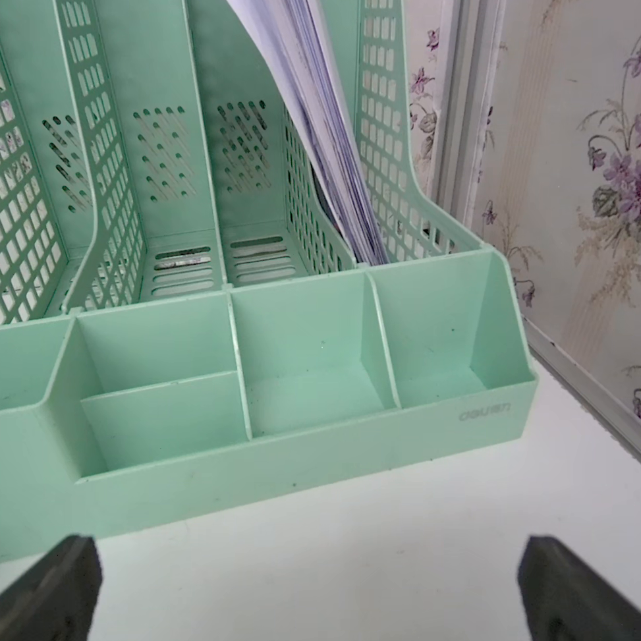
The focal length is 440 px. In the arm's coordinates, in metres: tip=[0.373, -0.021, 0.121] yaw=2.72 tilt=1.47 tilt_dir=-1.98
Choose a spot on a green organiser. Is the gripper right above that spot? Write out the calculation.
Green organiser: at (162, 360)
Going straight down, the gripper lands: below the image
Error right in the image ≈ -0.083 m
Error up in the image ≈ 0.146 m
Image right, in the arm's axes = (cos(yaw), sin(yaw)) = (cos(2.72), sin(2.72)) = (-0.912, 0.409)
Image up, in the arm's axes = (-sin(yaw), cos(yaw)) = (-0.409, -0.912)
Move = error right × image right + error up × image up = -0.083 × (-0.912, 0.409) + 0.146 × (-0.409, -0.912) = (0.016, -0.167) m
New position = tip + move = (0.373, -0.021) + (0.016, -0.167) = (0.389, -0.188) m
Length of the move = √(0.016² + (-0.167)²) = 0.168 m
Lined up (within 0.02 m)? 0.168 ≥ 0.02, so no
